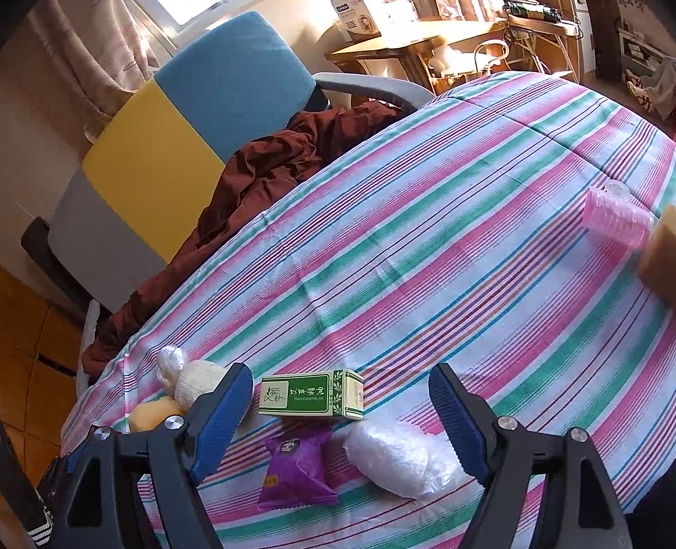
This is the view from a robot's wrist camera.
In terms of distance to the camera, between pixel (163, 306) and pixel (286, 460) the larger belongs to pixel (163, 306).
The distance from the camera to pixel (327, 493) is 12.6 cm.
The distance from the camera to pixel (393, 320) is 20.5 cm.
Measured from the camera, the closer of pixel (329, 144) and pixel (283, 236) is pixel (283, 236).
The segment joining pixel (163, 306) and pixel (283, 236) has a length of 23.6 cm.
